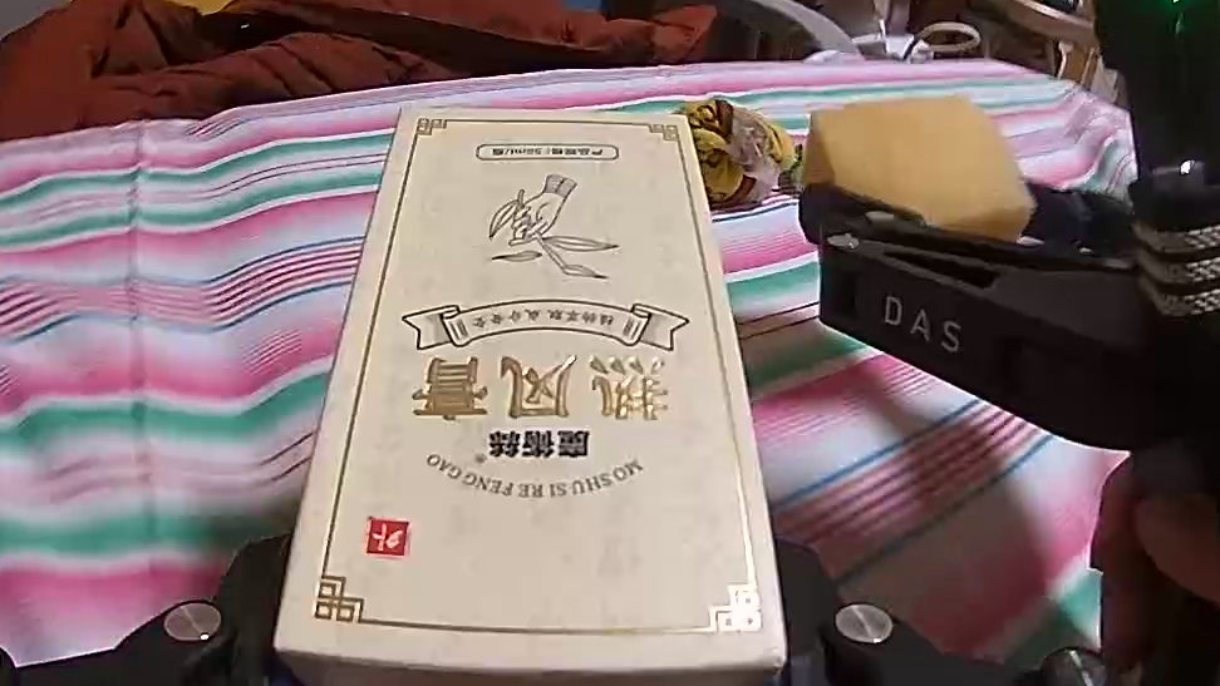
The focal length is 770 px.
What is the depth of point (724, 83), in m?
0.51
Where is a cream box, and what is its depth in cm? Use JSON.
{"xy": [531, 549], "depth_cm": 7.6}
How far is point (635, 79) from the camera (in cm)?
50.9
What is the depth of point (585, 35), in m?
0.64
